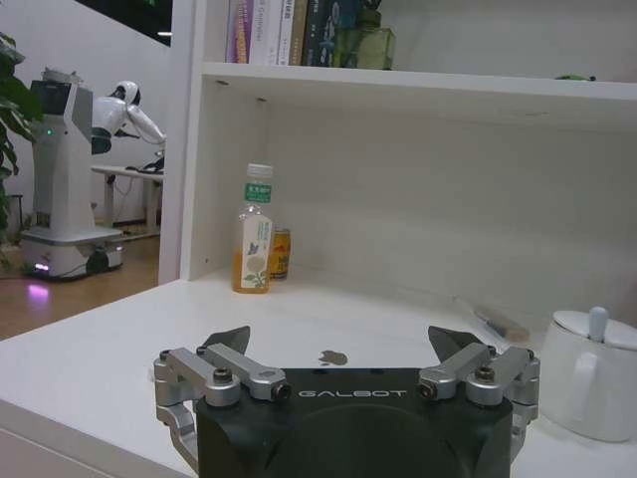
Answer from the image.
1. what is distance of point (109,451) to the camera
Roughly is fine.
28cm
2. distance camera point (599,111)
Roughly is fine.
49cm
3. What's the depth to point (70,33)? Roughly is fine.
363cm
